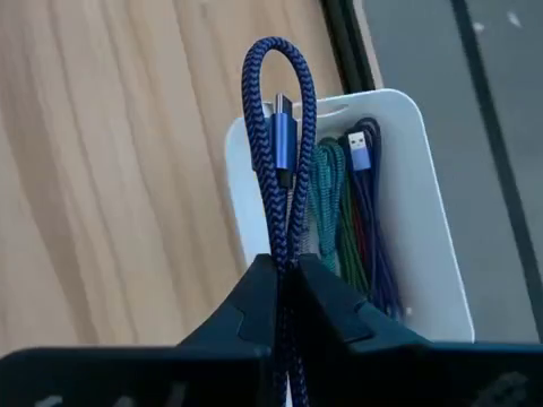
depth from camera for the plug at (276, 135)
roughly 11 centimetres
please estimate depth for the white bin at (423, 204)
roughly 27 centimetres
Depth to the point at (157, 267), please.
roughly 28 centimetres
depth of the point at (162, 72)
roughly 30 centimetres
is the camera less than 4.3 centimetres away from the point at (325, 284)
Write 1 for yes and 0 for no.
0
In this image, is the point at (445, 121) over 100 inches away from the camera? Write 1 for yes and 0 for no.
0
